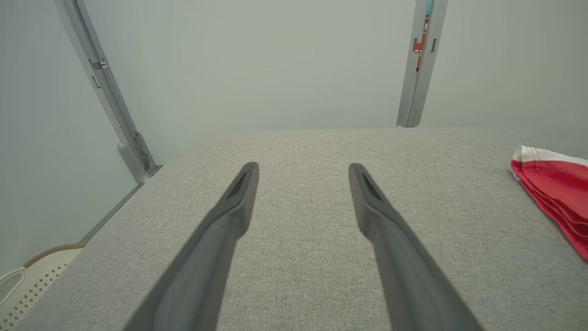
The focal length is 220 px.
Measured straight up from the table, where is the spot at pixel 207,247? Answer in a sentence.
Its height is 14.4 cm.

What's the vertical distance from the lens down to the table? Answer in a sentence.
It's 20.1 cm up.

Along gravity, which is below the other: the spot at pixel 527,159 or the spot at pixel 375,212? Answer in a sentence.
It's the spot at pixel 527,159.

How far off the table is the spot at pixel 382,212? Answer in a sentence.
Its height is 13.8 cm.

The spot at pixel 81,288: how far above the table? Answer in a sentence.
Its height is 0.0 cm.

